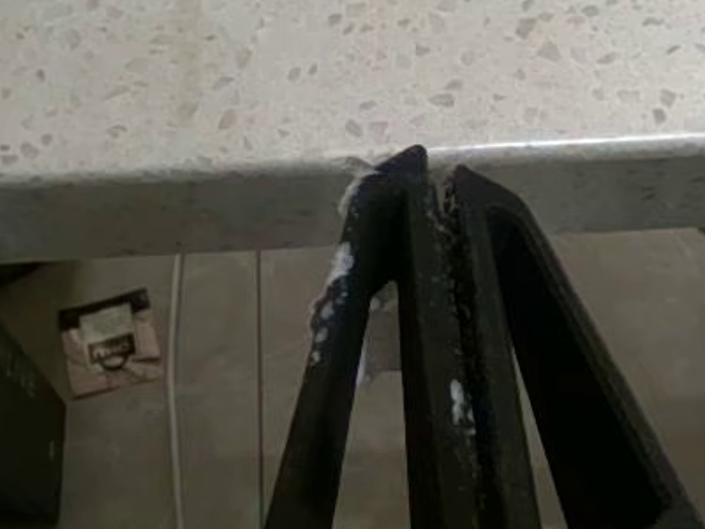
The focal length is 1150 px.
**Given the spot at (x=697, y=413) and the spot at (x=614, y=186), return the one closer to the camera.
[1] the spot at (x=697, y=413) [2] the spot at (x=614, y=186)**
2

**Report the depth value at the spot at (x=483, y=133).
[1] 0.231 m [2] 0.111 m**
1

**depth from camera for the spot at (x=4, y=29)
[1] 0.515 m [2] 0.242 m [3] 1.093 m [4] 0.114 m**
2

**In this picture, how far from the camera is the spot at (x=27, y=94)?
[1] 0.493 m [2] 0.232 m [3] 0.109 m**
2

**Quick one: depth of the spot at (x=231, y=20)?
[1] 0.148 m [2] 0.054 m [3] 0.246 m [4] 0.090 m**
3

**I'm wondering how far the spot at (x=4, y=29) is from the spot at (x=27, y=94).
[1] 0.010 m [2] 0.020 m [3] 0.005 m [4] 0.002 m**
2

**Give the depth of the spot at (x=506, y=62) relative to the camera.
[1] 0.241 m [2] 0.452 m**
1

